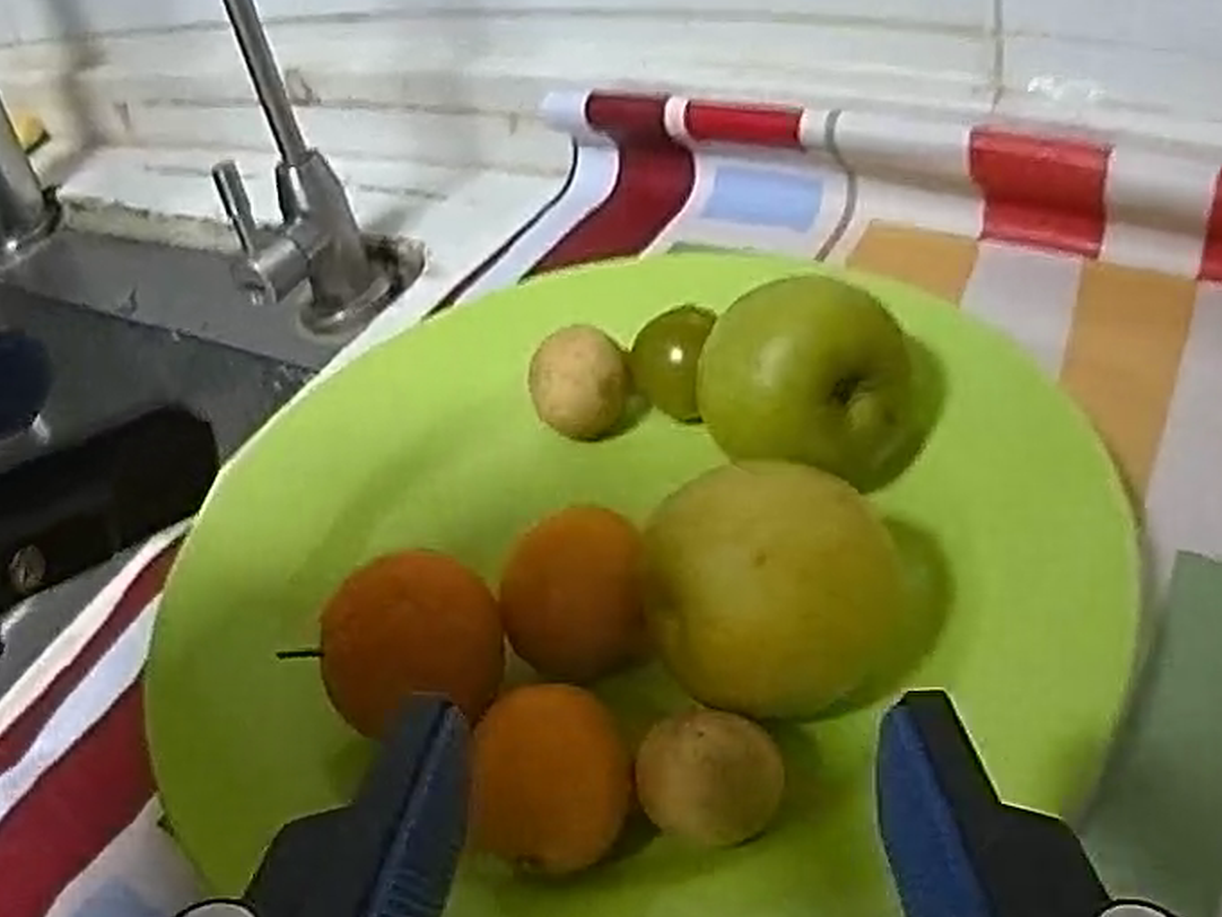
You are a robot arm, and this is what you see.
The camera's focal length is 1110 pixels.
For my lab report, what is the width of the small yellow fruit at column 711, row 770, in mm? 26 mm
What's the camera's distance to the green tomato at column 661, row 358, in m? 0.276 m
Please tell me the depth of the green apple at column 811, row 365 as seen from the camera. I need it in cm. 23.6 cm
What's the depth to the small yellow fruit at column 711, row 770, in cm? 18.4 cm
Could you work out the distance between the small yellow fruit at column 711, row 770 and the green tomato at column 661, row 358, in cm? 11.9 cm
